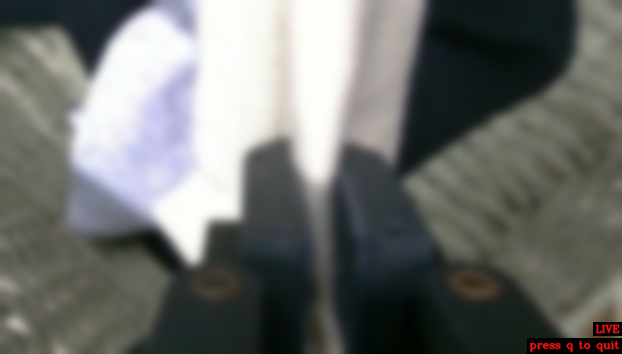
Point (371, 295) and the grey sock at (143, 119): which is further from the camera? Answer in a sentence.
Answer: Comparing point (371, 295) with the grey sock at (143, 119), the object at greater depth is the grey sock at (143, 119).
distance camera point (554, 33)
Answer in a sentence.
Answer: Along the camera's viewing axis, point (554, 33) is 8.5in out.
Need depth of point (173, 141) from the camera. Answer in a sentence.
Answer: From the lens, point (173, 141) is about 8.1in away.
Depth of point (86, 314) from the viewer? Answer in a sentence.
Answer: By my estimate, point (86, 314) is 8.2in from the camera.
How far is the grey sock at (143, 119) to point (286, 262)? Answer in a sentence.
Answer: The real-world distance between the grey sock at (143, 119) and point (286, 262) is approximately 5.3in.
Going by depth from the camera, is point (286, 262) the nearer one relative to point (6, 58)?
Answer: Yes.
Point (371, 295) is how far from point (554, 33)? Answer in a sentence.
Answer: In the real scene, point (554, 33) and point (371, 295) are separated by 6.7in, point to point.
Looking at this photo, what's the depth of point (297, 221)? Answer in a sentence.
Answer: In camera coordinates, point (297, 221) has a depth of 3.4in.
